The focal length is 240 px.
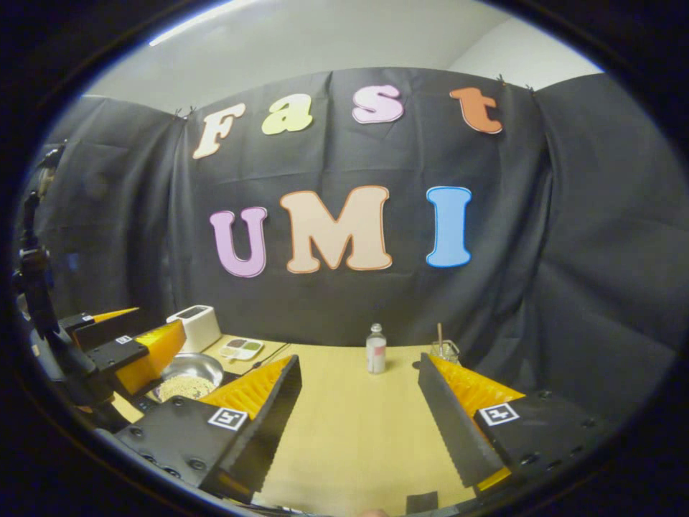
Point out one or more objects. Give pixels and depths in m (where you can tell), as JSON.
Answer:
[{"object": "small palette-like tray", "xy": [240, 349], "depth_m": 0.768}, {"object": "pot", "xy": [188, 379]}]

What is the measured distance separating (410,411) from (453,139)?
95.6 centimetres

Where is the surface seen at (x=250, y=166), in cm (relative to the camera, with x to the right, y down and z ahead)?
(-36.4, -39.9, 76.2)

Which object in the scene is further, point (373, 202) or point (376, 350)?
point (373, 202)

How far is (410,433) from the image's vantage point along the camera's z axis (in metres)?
0.35

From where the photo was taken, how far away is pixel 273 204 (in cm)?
76.7

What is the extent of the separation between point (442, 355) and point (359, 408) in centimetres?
29.9

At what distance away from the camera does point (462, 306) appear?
0.72 meters

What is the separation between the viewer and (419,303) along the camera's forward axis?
2.484 feet

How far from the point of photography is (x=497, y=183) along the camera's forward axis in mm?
643

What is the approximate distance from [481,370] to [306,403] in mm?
768

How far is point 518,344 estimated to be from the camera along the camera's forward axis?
2.253ft

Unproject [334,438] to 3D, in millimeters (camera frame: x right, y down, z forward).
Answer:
(-30, 453, 362)

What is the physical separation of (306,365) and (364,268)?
1.413 feet

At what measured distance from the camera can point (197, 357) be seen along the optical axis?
51.4 cm

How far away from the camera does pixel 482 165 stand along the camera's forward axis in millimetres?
640

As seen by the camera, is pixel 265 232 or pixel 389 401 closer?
pixel 389 401
